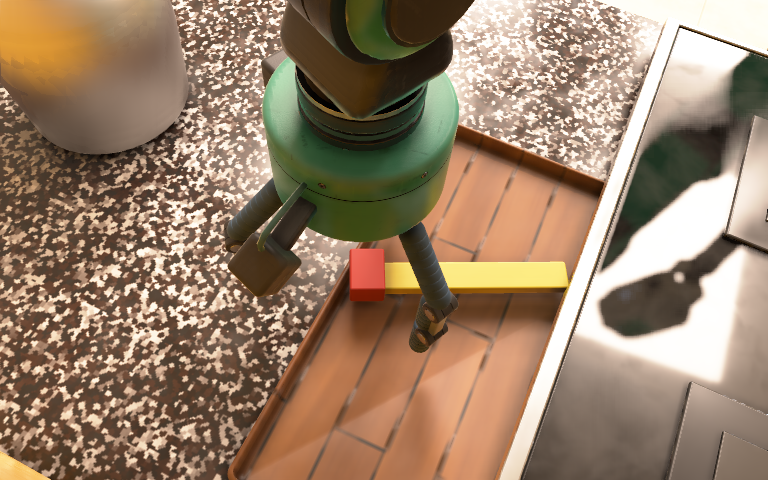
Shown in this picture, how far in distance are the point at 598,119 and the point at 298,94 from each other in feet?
1.357

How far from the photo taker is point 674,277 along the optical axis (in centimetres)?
51.0

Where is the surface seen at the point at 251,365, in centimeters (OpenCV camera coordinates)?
(-10.1, 9.5, 49.0)

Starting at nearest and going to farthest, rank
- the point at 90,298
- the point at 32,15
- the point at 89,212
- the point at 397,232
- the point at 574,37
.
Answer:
the point at 397,232, the point at 32,15, the point at 90,298, the point at 89,212, the point at 574,37

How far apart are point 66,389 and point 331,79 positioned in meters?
0.340

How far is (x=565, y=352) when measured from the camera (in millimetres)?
475

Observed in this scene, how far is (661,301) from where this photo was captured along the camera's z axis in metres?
0.499

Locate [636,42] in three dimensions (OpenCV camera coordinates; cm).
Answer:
(26.9, -21.0, 68.5)

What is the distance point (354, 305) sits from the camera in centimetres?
51.6

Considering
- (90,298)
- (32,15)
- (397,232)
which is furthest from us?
(90,298)

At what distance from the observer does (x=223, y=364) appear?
489 mm

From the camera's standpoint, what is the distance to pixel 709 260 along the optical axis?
1.704ft

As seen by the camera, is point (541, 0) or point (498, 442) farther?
point (541, 0)

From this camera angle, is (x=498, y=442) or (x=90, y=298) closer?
(x=498, y=442)

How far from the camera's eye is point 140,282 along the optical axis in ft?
1.704

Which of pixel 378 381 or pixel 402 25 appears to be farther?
pixel 378 381

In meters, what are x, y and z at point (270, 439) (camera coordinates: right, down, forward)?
(-0.081, 0.143, 0.461)

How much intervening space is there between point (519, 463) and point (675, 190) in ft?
0.909

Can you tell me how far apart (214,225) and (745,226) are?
44.3 cm

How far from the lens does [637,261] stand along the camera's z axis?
20.29 inches

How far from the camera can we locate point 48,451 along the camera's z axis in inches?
17.80

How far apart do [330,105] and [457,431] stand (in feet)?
0.914

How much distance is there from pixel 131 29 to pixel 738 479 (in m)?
0.537
